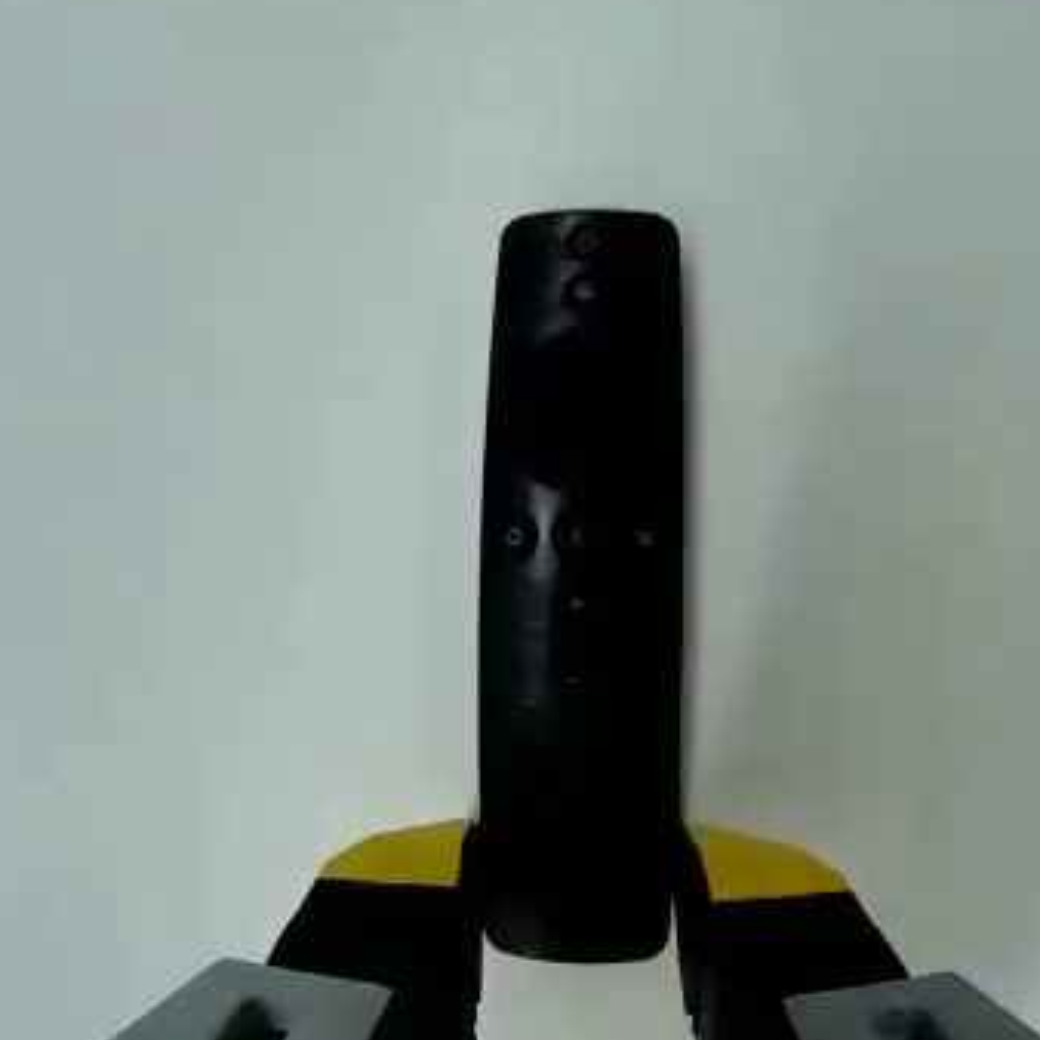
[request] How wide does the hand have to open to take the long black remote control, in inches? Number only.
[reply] 1.3
